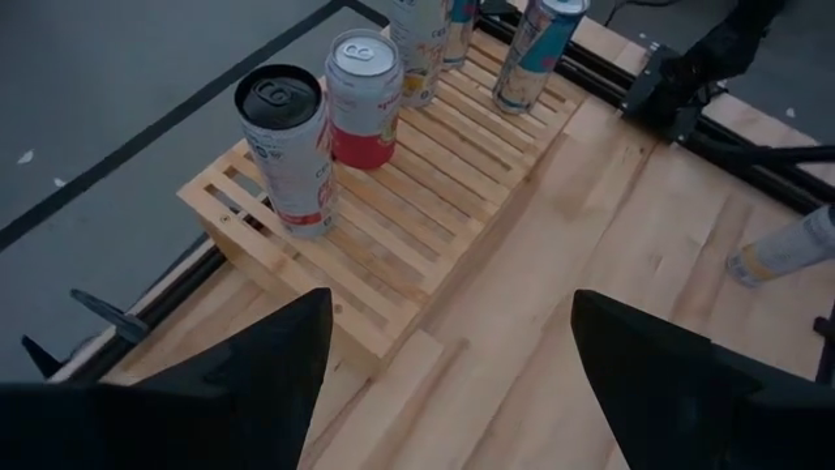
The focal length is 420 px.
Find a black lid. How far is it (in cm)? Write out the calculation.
Pixel: (279, 90)
Edges: (235, 97), (321, 97)
Apparent size = 321 - 235 = 86 px
Actual size ~ 5.4 cm
Distance = focal length * actual size / apparent size = 420 * 5.4 / 86 = 26.4 cm
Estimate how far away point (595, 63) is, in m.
0.779
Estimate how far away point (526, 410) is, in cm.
51.2
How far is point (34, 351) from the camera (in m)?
0.720
